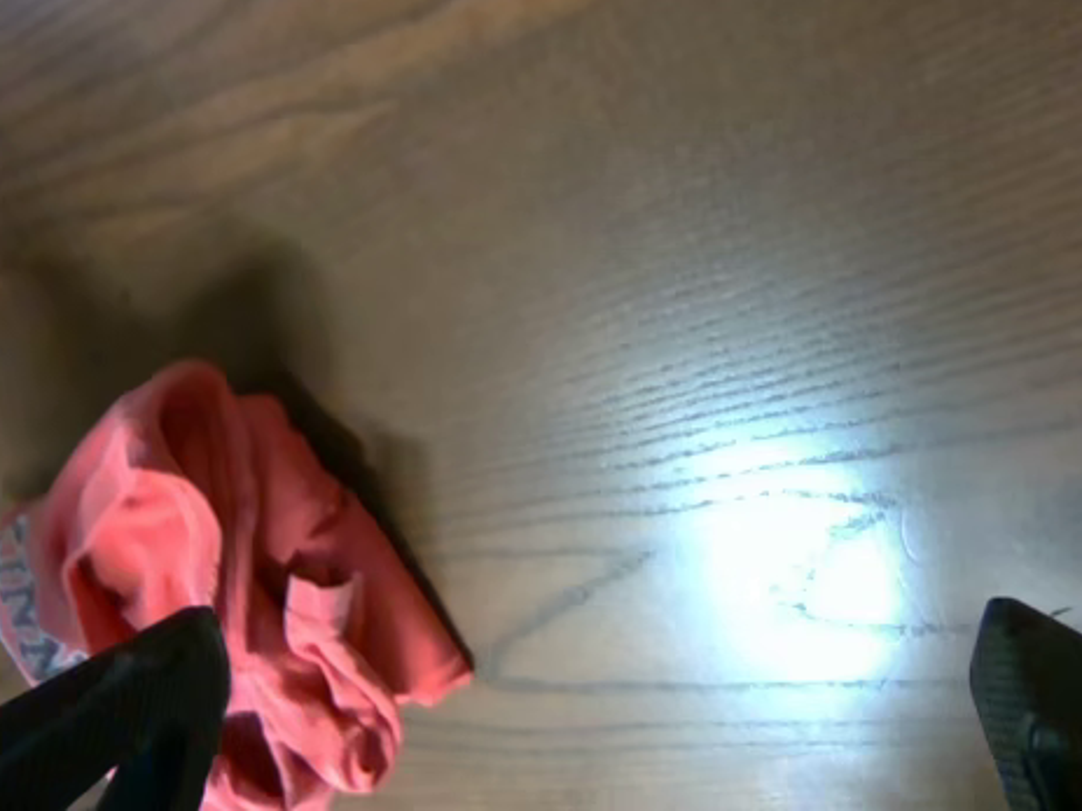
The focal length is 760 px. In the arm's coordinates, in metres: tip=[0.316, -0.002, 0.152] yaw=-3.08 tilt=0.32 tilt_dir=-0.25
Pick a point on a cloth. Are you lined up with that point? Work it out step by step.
Cloth: pixel (192, 515)
Going straight down, the gripper lands at: (753, 336)
Error right in the image ≈ -0.173 m
Error up in the image ≈ -0.059 m
Image right, in the arm's axes = (cos(yaw), sin(yaw)) = (cos(-3.08), sin(-3.08)) = (-0.998, -0.062)
Image up, in the arm's axes = (-sin(yaw), cos(yaw)) = (0.062, -0.998)
Move = error right × image right + error up × image up = -0.173 × (-0.998, -0.062) + (-0.059) × (0.062, -0.998) = (0.169, 0.070) m
Goal = tip + move = (0.316, -0.002) + (0.169, 0.070) = (0.485, 0.068) m
Length of the move = √(0.169² + 0.070²) = 0.183 m
Lined up (within 0.02 m)? 0.183 ≥ 0.02, so no
